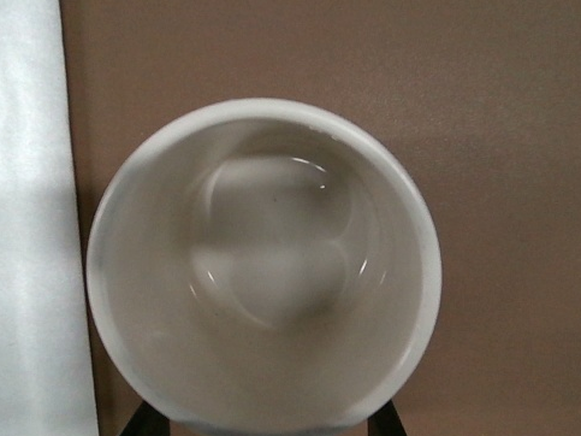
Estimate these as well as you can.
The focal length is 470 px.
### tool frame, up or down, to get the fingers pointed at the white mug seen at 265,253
up

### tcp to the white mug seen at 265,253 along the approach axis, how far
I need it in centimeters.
5.1 cm

